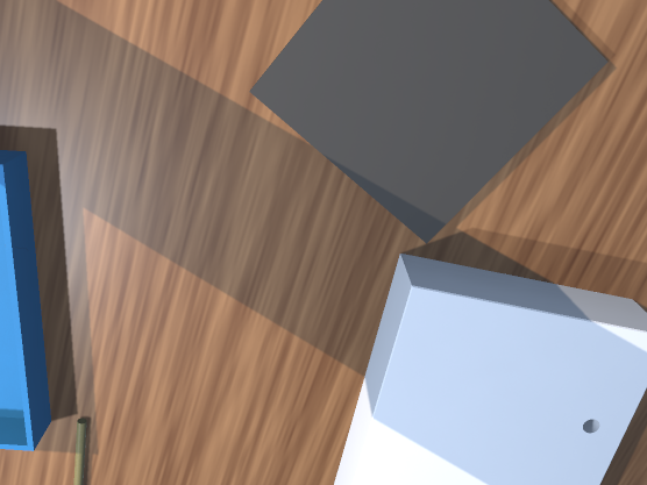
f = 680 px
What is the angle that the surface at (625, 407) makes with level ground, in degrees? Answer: 0 degrees
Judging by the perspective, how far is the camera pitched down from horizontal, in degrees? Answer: 70 degrees
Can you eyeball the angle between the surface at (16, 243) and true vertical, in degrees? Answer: 1 degree
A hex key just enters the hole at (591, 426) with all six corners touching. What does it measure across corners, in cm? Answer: 0.7 cm
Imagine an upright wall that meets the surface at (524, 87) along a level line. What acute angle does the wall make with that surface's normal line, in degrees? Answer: 0 degrees
